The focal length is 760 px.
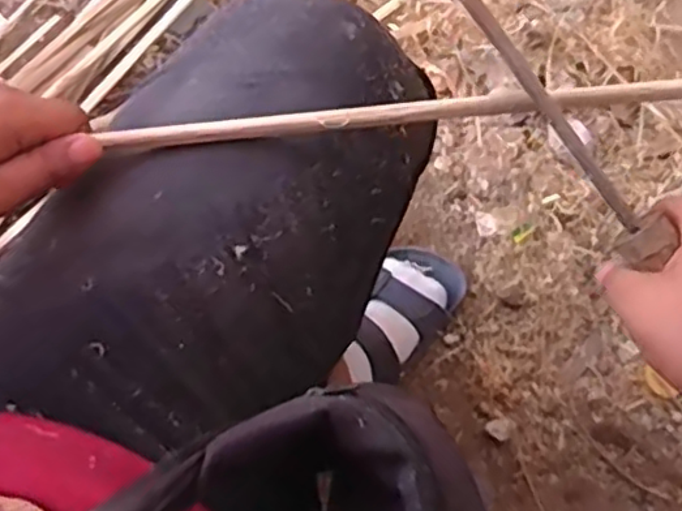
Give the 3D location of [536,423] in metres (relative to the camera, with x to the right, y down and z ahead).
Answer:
(0.201, 0.165, 0.775)

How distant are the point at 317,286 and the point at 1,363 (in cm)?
17.0

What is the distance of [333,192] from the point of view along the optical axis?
440 mm

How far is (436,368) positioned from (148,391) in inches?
16.75

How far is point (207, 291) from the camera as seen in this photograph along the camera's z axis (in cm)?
42.5

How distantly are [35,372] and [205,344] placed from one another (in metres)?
0.087

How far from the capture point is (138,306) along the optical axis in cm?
42.5

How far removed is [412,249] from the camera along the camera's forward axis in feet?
2.681

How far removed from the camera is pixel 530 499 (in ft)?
2.497

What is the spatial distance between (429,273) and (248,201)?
0.412m

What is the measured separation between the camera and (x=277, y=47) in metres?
0.437

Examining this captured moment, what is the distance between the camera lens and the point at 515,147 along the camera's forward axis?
0.813 meters

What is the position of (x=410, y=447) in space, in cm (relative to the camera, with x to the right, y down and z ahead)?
(3.1, 7.8, 32.9)

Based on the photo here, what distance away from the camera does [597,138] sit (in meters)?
0.805

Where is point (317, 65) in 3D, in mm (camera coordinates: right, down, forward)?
(-13, -113, 437)

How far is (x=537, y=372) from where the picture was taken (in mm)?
785
